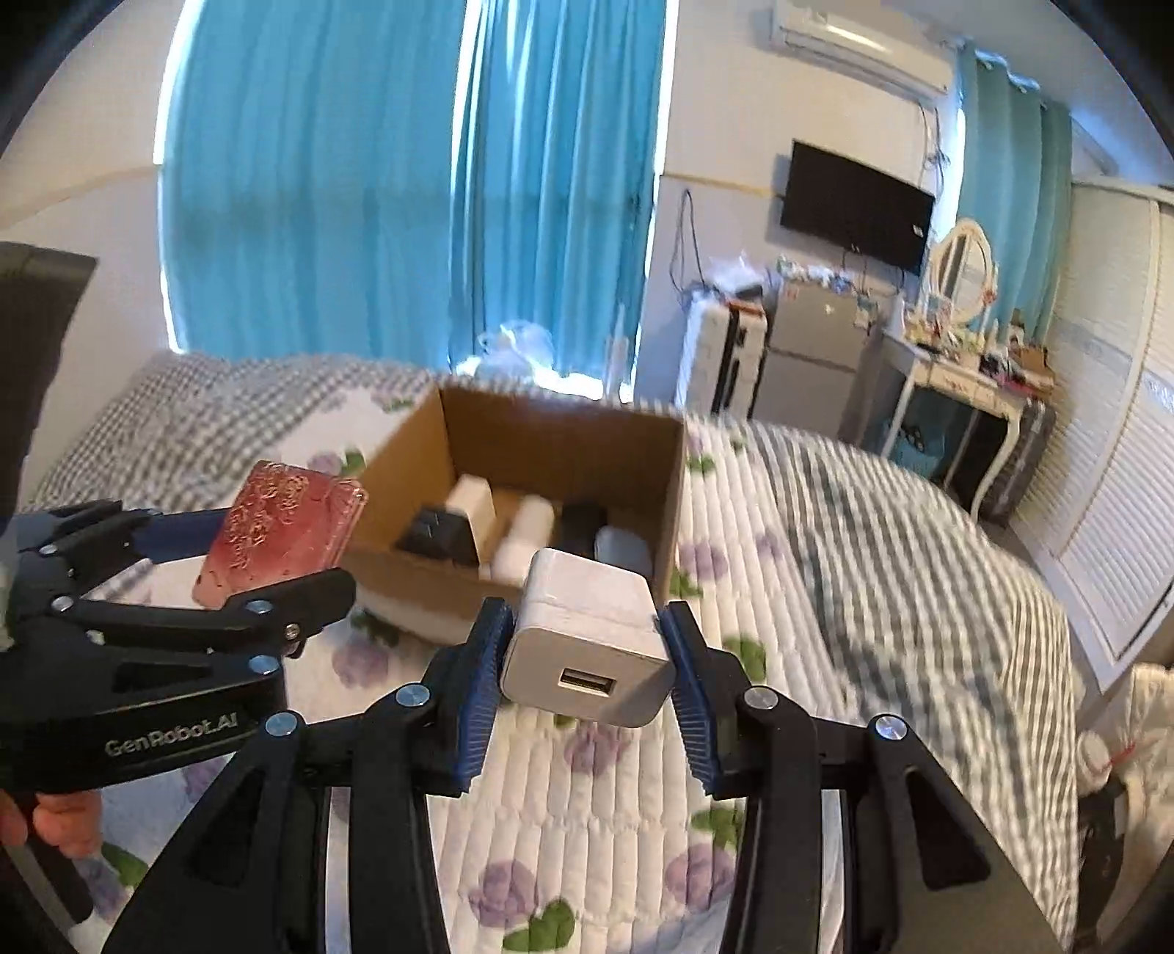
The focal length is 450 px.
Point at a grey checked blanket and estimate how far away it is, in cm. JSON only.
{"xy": [917, 558], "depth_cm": 35.9}
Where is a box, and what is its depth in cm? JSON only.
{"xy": [513, 433], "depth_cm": 40.1}
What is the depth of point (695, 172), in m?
1.595
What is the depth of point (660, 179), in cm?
165.2
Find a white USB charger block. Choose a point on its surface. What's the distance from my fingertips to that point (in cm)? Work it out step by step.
Where the fingertips would meet: pixel (590, 618), depth ≈ 12.9 cm
White USB charger block: pixel (587, 634), depth ≈ 9.7 cm
Ahead = object depth - fingertip depth = 9.7 - 12.9 = -3.2 cm
Right of the fingertips ≈ -0.1 cm
Down from the fingertips ≈ -0.5 cm
Distance = sqrt(ahead^2 + right^2 + down^2) = sqrt((-3.2)^2 + (-0.1)^2 + (-0.5)^2) = 3.2 cm
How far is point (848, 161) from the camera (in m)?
1.310
